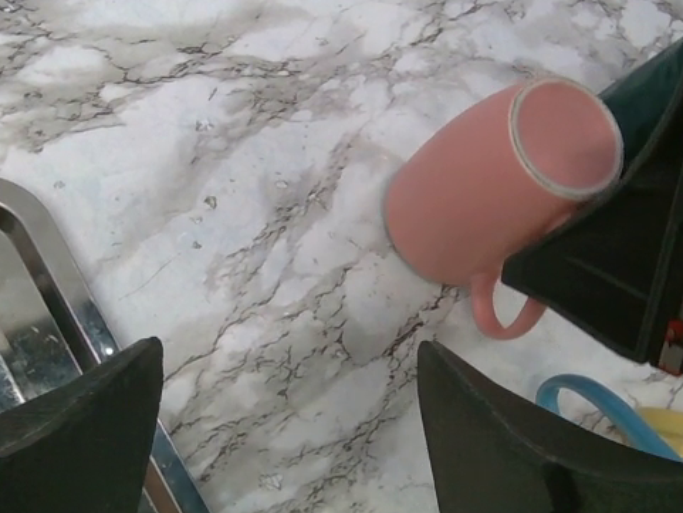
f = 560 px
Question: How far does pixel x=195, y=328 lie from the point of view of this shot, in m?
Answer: approx. 0.272m

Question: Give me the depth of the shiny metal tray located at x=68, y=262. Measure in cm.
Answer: approx. 25.2cm

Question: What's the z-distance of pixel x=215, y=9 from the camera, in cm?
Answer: approx. 33.0cm

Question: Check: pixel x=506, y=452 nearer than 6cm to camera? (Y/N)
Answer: N

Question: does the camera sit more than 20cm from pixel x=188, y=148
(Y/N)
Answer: Y

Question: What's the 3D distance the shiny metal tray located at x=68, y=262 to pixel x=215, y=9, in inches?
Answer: approx. 6.9in

